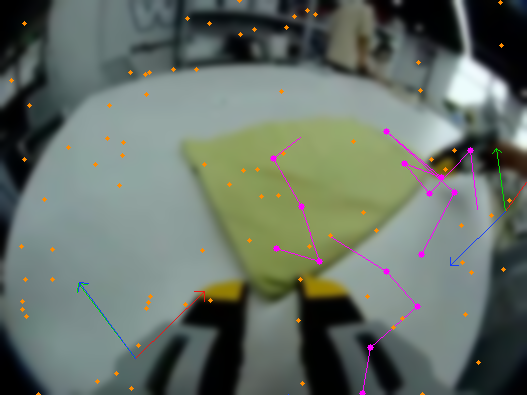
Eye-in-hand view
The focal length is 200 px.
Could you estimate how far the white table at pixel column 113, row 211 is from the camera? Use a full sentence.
The z-distance from the camera to the white table at pixel column 113, row 211 is 16.0 centimeters.
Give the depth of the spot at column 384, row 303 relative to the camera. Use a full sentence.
Measured from the camera, the spot at column 384, row 303 is 11.9 centimeters away.
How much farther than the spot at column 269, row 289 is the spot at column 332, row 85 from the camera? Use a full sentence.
Taking the spot at column 269, row 289 as the reference, the spot at column 332, row 85 is farther away by 54.9 centimeters.
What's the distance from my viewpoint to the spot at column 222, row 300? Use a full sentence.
The spot at column 222, row 300 is at a depth of 8.5 centimeters.
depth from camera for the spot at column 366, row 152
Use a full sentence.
The range from the camera to the spot at column 366, row 152 is 27.2 centimeters.
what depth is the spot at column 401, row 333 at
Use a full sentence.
From the viewpoint of this photo, the spot at column 401, row 333 is 9.8 centimeters away.
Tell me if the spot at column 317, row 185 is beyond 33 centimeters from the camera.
no
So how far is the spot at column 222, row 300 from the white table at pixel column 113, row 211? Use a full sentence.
distance from the spot at column 222, row 300 to the white table at pixel column 113, row 211 is roughly 15.9 centimeters
